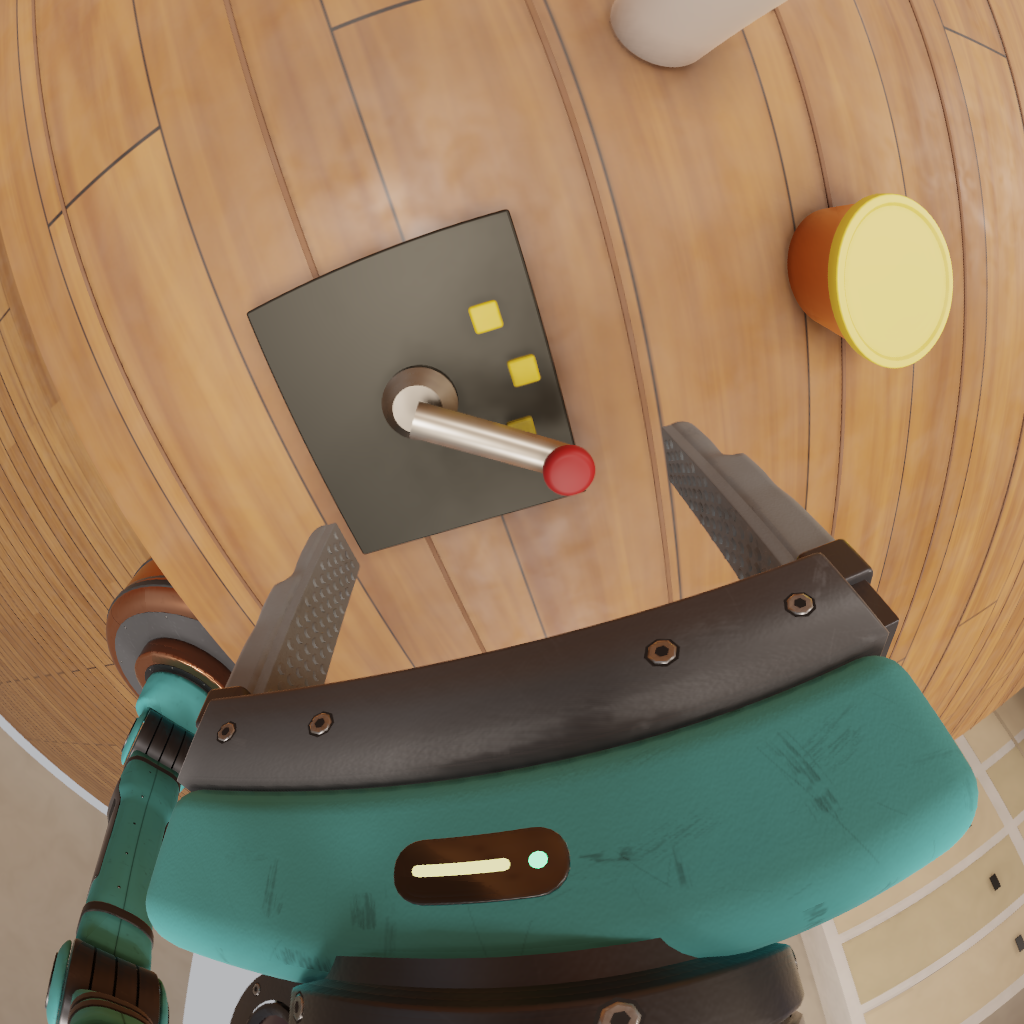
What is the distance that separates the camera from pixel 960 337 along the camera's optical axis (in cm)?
25.9

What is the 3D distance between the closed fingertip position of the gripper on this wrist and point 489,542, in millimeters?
183

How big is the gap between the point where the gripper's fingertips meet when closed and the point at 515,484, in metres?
0.14

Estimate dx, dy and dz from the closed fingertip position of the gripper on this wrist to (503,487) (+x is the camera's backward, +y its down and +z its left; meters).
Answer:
(-0.145, -0.012, 0.002)

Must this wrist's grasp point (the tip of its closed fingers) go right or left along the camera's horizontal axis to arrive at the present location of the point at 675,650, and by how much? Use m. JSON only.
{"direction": "right", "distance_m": 0.025}

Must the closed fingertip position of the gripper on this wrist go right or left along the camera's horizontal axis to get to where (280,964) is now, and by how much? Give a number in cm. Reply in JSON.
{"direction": "left", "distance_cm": 2.3}

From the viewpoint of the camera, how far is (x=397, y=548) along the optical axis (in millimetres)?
331

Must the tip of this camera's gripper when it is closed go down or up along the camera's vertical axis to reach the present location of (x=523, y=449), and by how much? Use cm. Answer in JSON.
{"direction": "up", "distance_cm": 2.8}

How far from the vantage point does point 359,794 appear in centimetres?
5.1

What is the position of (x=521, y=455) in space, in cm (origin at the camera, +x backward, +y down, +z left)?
(-24.4, -2.9, -0.5)

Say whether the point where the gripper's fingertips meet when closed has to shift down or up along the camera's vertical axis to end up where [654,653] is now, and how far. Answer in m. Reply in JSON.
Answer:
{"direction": "down", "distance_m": 0.022}

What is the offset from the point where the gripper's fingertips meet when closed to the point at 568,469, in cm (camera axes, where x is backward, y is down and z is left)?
(-8.9, -1.8, -3.3)

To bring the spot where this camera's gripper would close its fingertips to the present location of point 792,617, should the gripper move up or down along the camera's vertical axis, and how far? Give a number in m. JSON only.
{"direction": "down", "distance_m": 0.018}

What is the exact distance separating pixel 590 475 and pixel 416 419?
0.309 feet

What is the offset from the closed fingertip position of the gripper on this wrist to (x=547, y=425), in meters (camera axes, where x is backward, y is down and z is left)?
(-0.125, -0.048, -0.025)

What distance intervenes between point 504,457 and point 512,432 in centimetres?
1.4

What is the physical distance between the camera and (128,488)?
28.7cm

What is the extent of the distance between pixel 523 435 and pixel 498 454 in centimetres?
1.7

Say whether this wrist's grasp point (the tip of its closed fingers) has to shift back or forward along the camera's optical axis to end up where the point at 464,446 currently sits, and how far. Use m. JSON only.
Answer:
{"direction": "forward", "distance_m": 0.087}

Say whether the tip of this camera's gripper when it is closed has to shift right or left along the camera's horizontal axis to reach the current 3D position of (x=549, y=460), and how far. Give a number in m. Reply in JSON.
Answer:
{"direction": "right", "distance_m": 0.023}
